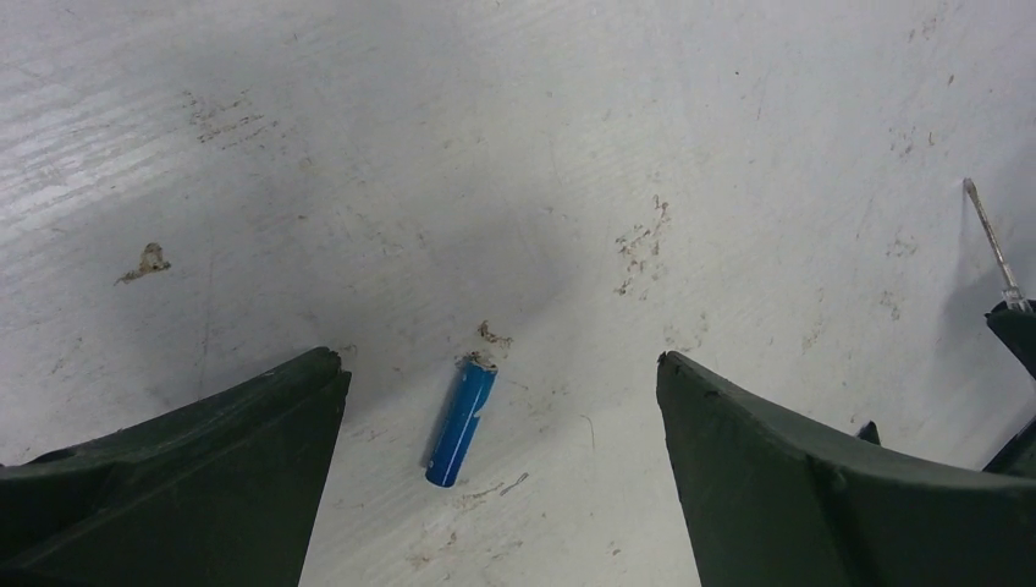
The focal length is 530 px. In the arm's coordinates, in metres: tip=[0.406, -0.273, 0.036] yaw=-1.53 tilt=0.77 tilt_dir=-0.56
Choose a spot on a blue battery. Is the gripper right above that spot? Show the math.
Blue battery: at (480, 372)
Going straight down, the gripper lands at: (464, 334)
Offset right in the picture ≈ 0.004 m
Offset up in the picture ≈ -0.011 m
Picture right, in the arm's axes = (cos(yaw), sin(yaw)) = (cos(-1.53), sin(-1.53)) = (0.041, -0.999)
Picture up, in the arm's axes = (-sin(yaw), cos(yaw)) = (0.999, 0.041)
Move = offset right × picture right + offset up × picture up = 0.004 × (0.041, -0.999) + (-0.011) × (0.999, 0.041) = (-0.011, -0.004) m
Target = tip + move = (0.406, -0.273) + (-0.011, -0.004) = (0.395, -0.277) m
Length of the move = √((-0.011)² + (-0.004)²) = 0.012 m
Lined up (within 0.02 m)? 0.012 < 0.02, so yes
